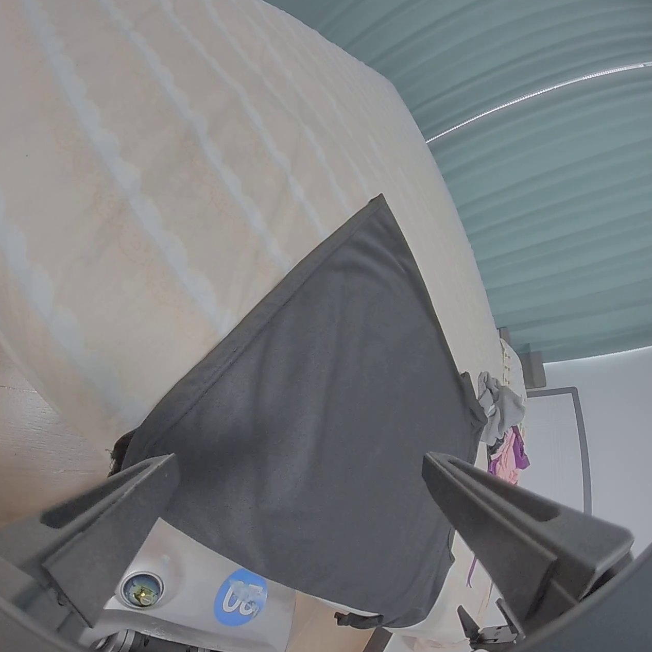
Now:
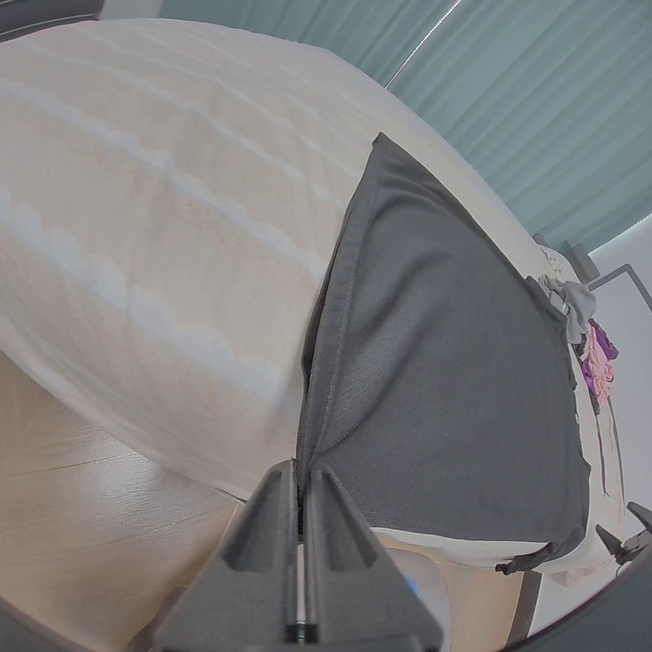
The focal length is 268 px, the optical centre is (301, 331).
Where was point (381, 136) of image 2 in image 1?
[380, 198]
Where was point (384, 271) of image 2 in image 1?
[295, 346]
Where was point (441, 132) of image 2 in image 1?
[458, 202]
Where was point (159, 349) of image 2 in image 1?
[65, 361]
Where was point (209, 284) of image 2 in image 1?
[120, 320]
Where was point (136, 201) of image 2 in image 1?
[89, 218]
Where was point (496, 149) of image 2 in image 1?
[500, 239]
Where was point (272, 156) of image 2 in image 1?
[245, 197]
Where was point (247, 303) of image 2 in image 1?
[147, 346]
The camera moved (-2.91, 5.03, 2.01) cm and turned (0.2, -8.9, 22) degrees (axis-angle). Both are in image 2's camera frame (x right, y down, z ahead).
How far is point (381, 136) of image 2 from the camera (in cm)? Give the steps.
Match in image 1: (380, 198)
Lens distortion: too large to triangulate
Estimated depth ≈ 32.1 cm
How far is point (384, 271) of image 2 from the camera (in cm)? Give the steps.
Match in image 1: (295, 346)
Lens distortion: small
With the camera's turn undone = (295, 346) rotated by (-0.2, 8.9, -22) degrees = (342, 340)
Parallax in y = 340 - 271 = 69 px
Pixels from centre = 340 - 331 = 9 px
Depth = (focal length × move down - pixels from centre × move ahead) / parallax = (268 × 5.03 - 9 × 2.01) / 69 = (1348.04 - 18.09) / 69 = 1329.95 / 69 = 19.3 cm
